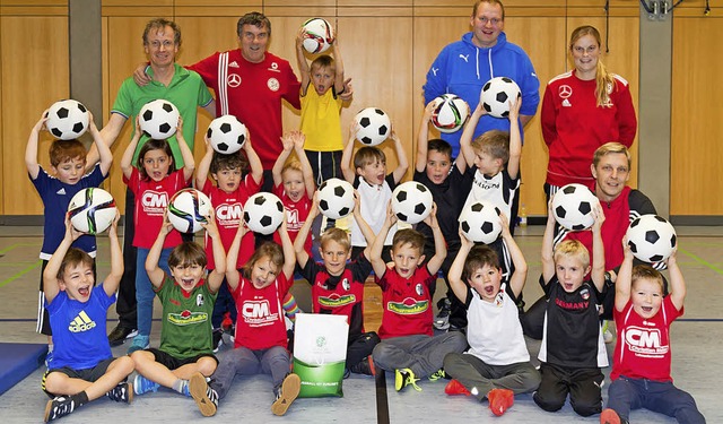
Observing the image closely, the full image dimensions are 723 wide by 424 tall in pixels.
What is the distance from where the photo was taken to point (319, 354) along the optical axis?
5.17m

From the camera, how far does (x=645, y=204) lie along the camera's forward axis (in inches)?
232

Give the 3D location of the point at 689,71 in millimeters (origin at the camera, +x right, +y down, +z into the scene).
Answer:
(4717, -2013, 12906)

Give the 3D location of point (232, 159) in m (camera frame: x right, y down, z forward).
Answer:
(-0.91, -0.37, 6.35)

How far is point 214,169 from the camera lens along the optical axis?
6.38 m

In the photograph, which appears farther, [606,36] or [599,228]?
[606,36]

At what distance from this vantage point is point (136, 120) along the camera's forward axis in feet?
21.2

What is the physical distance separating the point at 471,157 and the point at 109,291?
2.68 m

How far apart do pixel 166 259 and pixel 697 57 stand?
9446 mm

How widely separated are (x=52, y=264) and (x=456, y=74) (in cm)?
330

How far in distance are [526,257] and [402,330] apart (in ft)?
14.8

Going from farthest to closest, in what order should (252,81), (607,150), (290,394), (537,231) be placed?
(537,231)
(252,81)
(607,150)
(290,394)

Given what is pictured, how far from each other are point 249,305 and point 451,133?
2.19 m

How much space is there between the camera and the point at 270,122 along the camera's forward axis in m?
7.05

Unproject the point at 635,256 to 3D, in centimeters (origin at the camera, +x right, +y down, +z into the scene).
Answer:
(158, 25, 518)

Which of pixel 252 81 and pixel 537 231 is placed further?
pixel 537 231

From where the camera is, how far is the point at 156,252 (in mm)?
5570

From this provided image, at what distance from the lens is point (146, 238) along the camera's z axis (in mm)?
6129

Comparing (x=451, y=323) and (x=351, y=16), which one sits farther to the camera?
(x=351, y=16)

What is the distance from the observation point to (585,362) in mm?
5246

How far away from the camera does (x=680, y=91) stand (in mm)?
12922

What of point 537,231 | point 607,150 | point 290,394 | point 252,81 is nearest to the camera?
point 290,394

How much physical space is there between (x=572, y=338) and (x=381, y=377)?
3.95 feet
